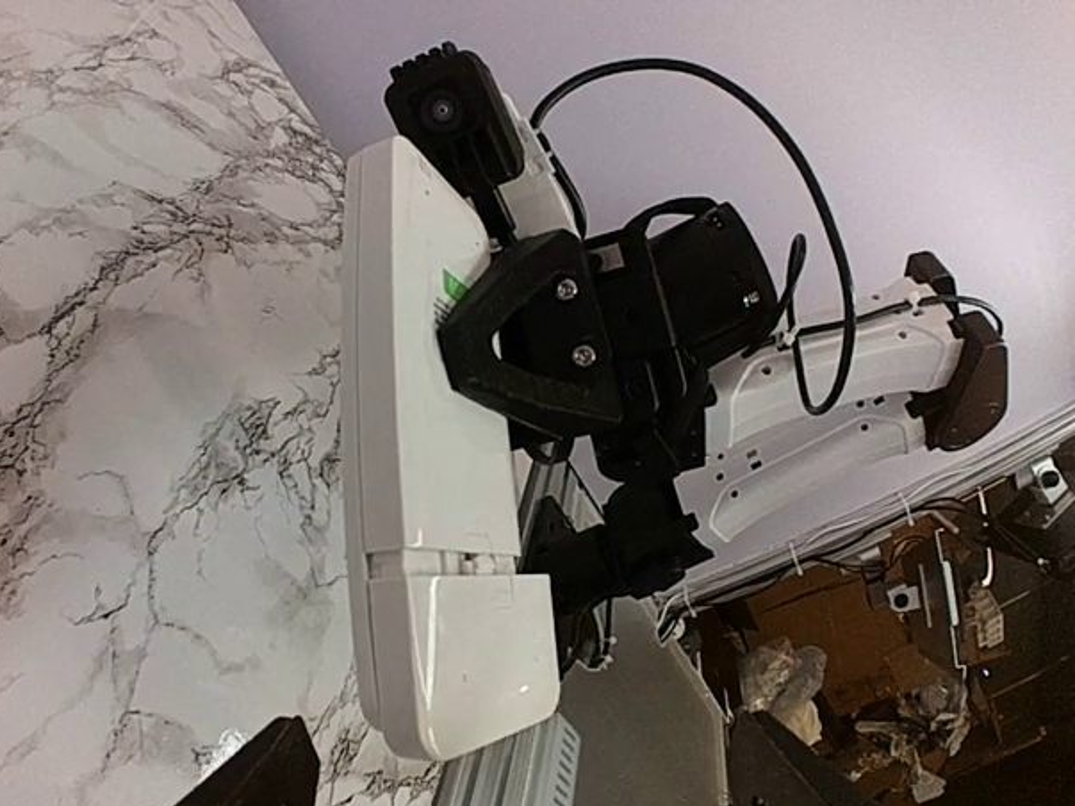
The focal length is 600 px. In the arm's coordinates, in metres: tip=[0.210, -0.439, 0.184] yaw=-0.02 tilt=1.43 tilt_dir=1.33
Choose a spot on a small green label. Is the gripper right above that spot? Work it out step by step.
Small green label: pixel (451, 284)
Spot straight below the gripper: (435, 772)
Gap right in the image ≈ -0.043 m, ignoring height (the point only appears right of the landing spot because of the viewpoint)
Gap up in the image ≈ 0.096 m
Image right, in the arm's axes = (cos(yaw), sin(yaw)) = (cos(-0.02), sin(-0.02)) = (1.000, -0.020)
Image up, in the arm's axes = (-sin(yaw), cos(yaw)) = (0.020, 1.000)
Move = gap right × image right + gap up × image up = -0.043 × (1.000, -0.020) + 0.096 × (0.020, 1.000) = (-0.041, 0.097) m
New position = tip + move = (0.210, -0.439) + (-0.041, 0.097) = (0.169, -0.342) m
Distance to move = √((-0.041)² + 0.097²) = 0.105 m
Lined up (within 0.02 m)? 0.105 ≥ 0.02, so no
